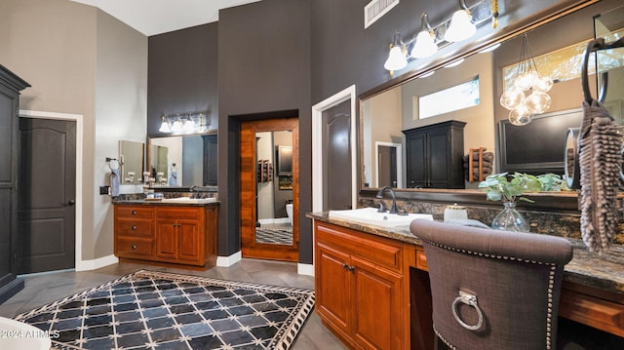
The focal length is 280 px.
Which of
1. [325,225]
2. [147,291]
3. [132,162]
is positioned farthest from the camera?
[132,162]

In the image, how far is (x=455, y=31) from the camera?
1.61 metres

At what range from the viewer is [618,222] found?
1078 mm

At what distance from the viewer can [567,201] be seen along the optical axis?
1225mm

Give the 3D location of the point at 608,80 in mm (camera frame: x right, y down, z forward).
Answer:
(1206, -384, 1127)

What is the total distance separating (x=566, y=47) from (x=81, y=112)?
499 centimetres

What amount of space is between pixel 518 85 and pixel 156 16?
15.7ft

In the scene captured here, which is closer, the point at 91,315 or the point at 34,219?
the point at 91,315

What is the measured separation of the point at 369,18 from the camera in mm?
2471

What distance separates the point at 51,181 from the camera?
144 inches

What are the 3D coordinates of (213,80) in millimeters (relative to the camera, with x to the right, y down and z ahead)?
(-1557, -1488, 4363)

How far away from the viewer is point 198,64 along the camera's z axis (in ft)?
14.6

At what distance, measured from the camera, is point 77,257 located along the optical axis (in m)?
3.72

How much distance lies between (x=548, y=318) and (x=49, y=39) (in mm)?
5482

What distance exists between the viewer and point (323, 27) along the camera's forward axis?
10.7 feet

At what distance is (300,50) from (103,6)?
9.48ft

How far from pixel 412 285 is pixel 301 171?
7.85 ft

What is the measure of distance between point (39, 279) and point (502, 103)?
16.4 ft

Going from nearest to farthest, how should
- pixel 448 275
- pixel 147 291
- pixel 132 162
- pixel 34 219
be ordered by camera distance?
pixel 448 275
pixel 147 291
pixel 34 219
pixel 132 162

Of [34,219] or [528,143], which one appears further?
[34,219]

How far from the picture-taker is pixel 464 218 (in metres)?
1.49

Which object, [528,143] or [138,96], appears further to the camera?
[138,96]

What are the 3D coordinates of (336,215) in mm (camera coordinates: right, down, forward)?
(180, 297, 2010)
